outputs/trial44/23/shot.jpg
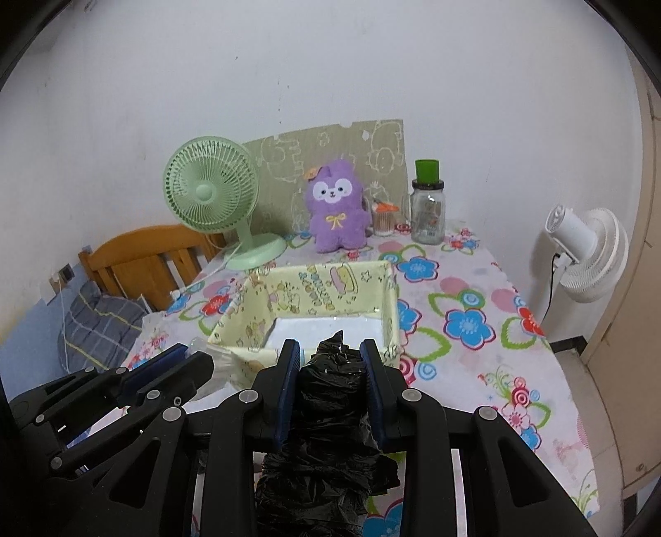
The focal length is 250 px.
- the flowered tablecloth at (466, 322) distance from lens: 33.2 cm
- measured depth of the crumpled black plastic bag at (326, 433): 8.9 cm
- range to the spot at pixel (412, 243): 55.6 cm
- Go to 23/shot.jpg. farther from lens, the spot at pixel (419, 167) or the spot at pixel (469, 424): The spot at pixel (419, 167)
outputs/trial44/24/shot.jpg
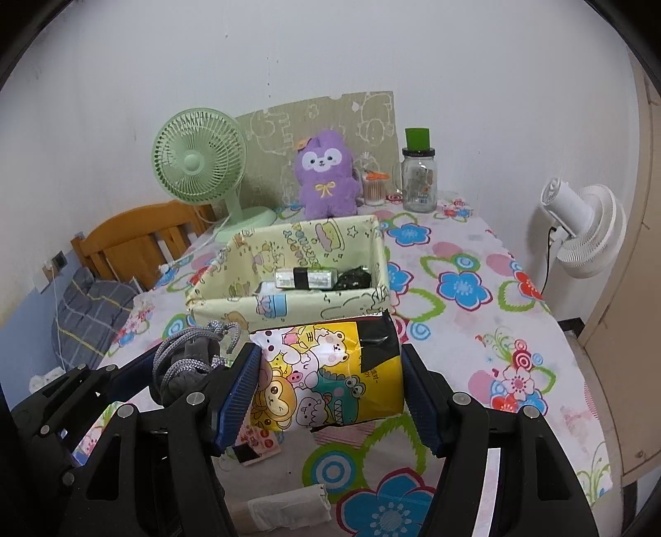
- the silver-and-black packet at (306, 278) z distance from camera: 30.5 cm
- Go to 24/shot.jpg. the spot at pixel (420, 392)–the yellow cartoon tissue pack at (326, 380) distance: 4.1 cm
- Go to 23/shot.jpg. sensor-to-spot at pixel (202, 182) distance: 42.2 cm
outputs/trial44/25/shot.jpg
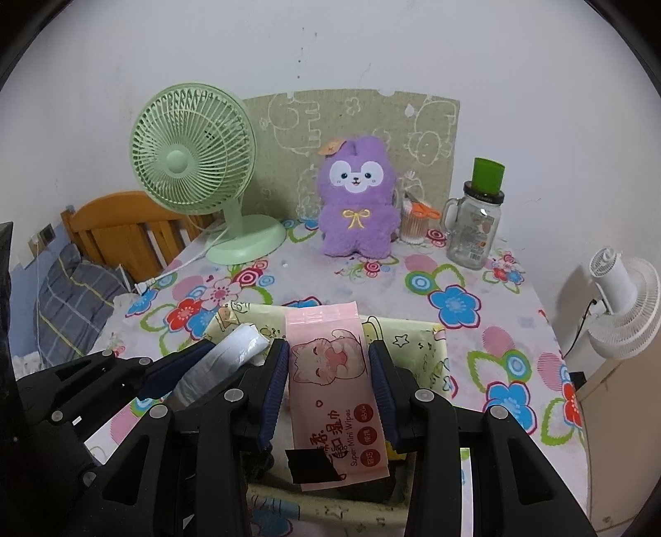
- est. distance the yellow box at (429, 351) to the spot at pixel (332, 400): 11.8 cm
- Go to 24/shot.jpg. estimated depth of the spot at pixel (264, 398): 10.6 cm
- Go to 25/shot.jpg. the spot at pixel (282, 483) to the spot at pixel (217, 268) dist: 36.9 cm
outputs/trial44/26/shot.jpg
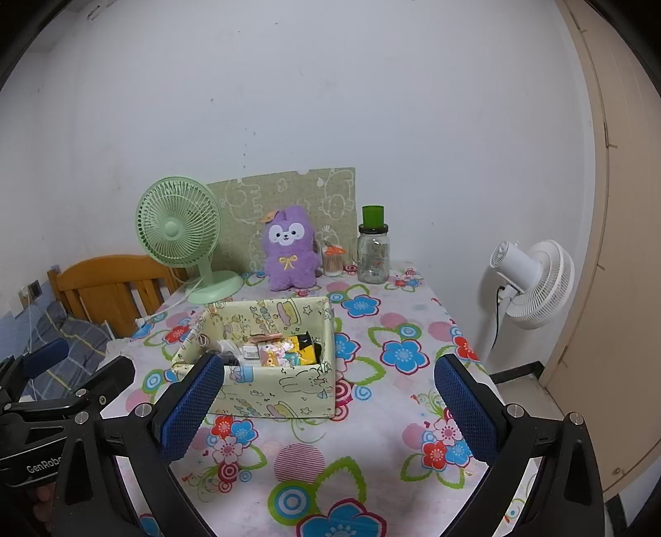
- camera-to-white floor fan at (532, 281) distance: 55.6 cm
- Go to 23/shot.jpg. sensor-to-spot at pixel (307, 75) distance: 46.5 cm
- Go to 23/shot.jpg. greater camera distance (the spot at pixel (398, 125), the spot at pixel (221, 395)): The spot at pixel (398, 125)
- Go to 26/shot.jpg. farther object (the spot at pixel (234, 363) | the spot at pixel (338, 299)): The spot at pixel (338, 299)
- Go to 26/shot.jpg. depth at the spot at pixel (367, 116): 56.7 cm
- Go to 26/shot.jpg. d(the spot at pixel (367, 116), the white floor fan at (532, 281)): 65.2 cm
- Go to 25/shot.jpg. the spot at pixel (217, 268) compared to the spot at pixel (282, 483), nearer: The spot at pixel (282, 483)
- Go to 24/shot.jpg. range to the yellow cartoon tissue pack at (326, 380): 10.4 cm
